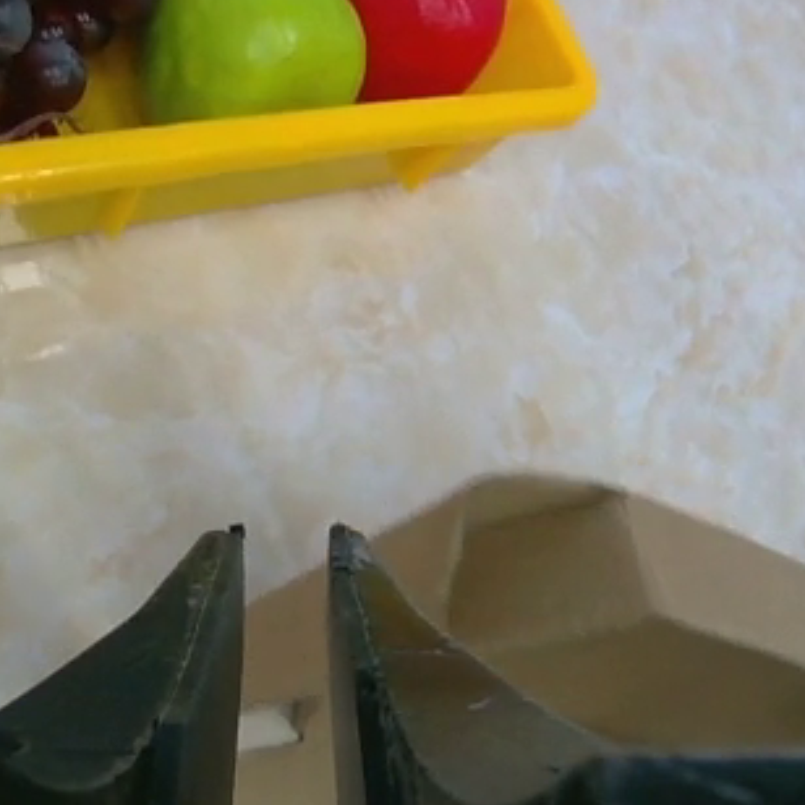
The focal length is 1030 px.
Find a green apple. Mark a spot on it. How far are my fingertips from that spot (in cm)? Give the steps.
Where the fingertips would meet: at (281, 556), depth ~ 14.9 cm
Green apple: at (252, 32), depth ~ 30.0 cm
Forward = object depth - fingertip depth = 30.0 - 14.9 = 15.1 cm
Right of the fingertips ~ -0.8 cm
Down from the fingertips ~ -13.5 cm
Total distance = sqrt(forward**2 + right**2 + down**2) = sqrt(15.1**2 + (-0.8)**2 + (-13.5)**2) = 20.3 cm
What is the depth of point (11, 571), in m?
0.276
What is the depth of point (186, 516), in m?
0.305
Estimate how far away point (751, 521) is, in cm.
41.9
